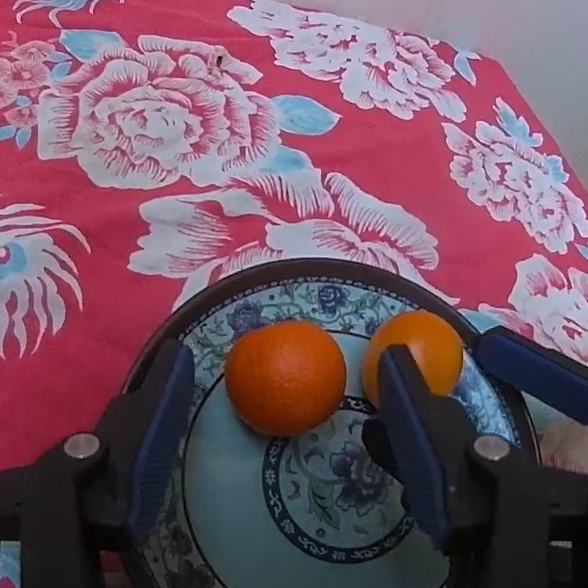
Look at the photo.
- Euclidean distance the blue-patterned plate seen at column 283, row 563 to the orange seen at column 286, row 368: 5.9 cm
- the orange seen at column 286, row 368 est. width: 3.4 cm
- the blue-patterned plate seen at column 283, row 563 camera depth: 11.4 cm
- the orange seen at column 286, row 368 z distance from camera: 12.5 cm
